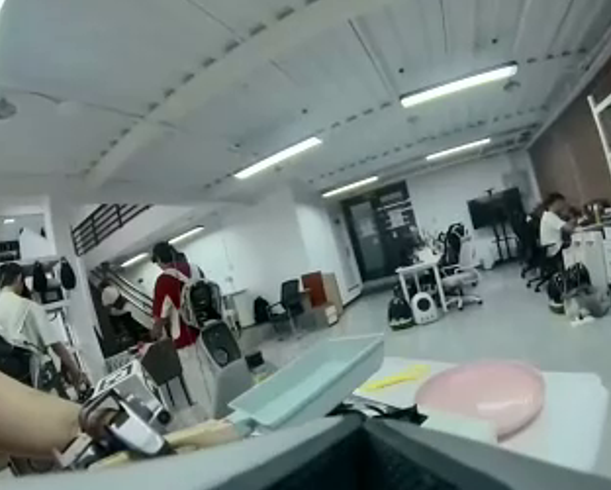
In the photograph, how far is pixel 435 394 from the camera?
517 millimetres

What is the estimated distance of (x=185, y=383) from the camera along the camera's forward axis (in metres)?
2.940

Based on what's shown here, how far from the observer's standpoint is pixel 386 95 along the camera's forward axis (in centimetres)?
333.4

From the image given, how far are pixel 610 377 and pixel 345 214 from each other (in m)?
4.850

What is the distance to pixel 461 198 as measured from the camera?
4818 mm

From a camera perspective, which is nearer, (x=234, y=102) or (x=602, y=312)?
(x=602, y=312)

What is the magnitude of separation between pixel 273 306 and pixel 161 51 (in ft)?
14.348

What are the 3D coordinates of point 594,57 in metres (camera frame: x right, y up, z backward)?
(3.074, 2.285, -2.106)

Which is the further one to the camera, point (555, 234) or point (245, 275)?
point (245, 275)

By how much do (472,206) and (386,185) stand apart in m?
1.627

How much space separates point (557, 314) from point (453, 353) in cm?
127.4

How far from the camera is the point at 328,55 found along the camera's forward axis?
2.515 meters

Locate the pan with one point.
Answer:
(308,381)

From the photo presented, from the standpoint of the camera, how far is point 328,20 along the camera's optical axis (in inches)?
72.75

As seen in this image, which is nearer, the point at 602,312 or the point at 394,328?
the point at 602,312

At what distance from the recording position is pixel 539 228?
134.33 inches

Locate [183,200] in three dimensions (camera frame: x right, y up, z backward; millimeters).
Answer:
(-2023, 736, -4931)

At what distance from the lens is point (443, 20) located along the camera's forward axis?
210.5cm
